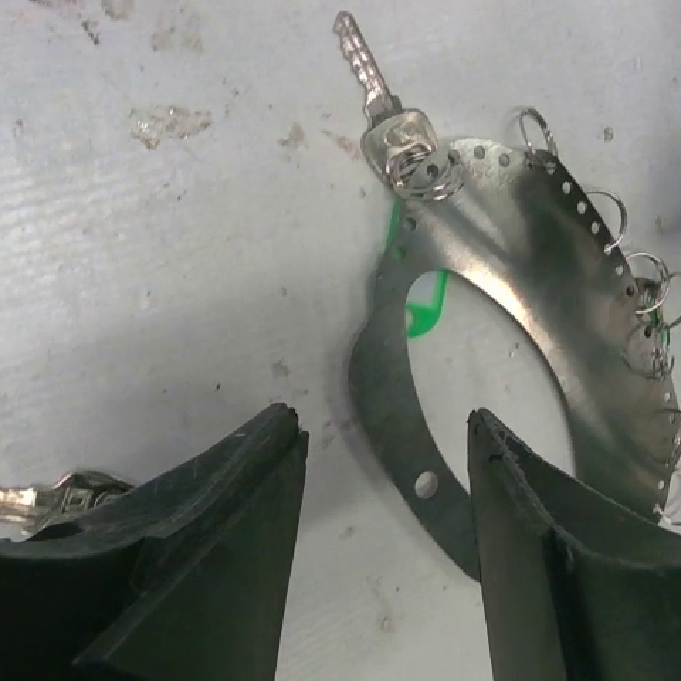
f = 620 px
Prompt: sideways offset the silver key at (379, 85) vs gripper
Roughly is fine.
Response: Left 3 mm

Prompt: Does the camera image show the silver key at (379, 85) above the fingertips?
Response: Yes

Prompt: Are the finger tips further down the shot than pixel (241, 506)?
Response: No

